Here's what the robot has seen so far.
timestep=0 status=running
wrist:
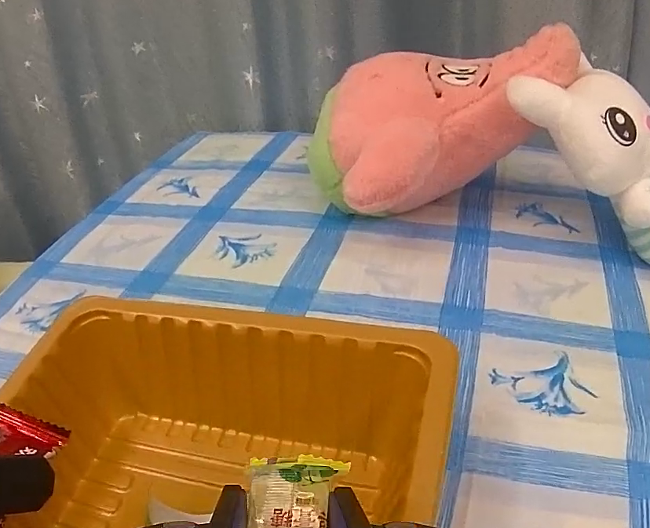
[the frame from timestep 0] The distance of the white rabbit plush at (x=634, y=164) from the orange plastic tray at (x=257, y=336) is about 295 millimeters.
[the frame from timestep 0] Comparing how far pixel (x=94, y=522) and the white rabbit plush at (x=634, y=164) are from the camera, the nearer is pixel (x=94, y=522).
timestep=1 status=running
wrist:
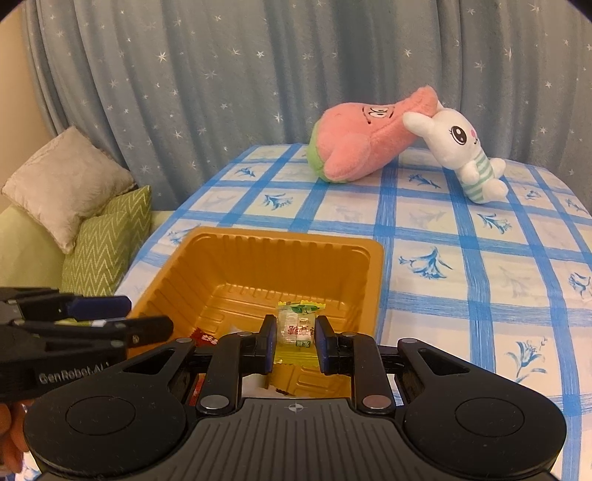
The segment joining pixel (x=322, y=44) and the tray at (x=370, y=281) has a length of 588 millimeters.
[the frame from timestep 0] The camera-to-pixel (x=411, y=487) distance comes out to 203 millimeters.
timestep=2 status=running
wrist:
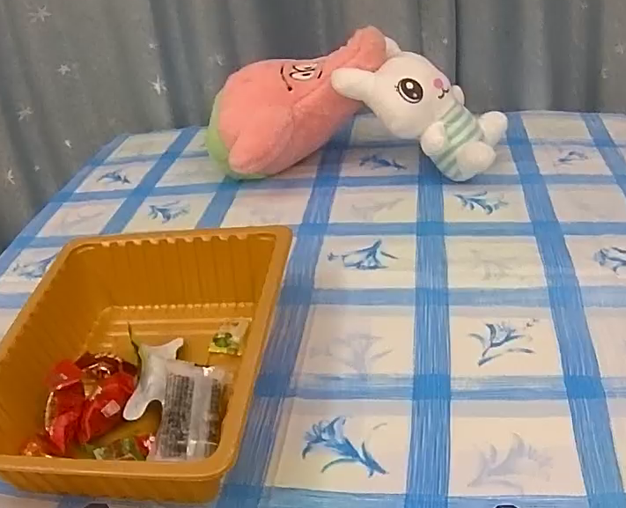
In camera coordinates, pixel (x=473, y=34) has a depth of 904 millimeters.
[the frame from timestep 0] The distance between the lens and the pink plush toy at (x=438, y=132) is 437 millimeters.
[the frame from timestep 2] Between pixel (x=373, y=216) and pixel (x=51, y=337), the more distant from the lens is pixel (x=373, y=216).
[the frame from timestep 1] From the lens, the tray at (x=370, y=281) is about 221 millimeters away.
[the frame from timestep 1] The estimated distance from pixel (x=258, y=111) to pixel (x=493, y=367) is 732 millimeters.
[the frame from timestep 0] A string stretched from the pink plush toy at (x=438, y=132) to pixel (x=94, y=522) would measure 354 millimeters.
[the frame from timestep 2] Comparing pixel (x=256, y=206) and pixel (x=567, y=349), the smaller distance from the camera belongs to pixel (x=567, y=349).
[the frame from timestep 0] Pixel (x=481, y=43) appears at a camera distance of 677 millimeters.
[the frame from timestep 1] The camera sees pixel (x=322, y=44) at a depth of 507 millimeters.
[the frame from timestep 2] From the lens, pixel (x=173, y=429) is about 421 millimeters away.
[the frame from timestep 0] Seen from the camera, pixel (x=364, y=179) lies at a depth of 419 millimeters.
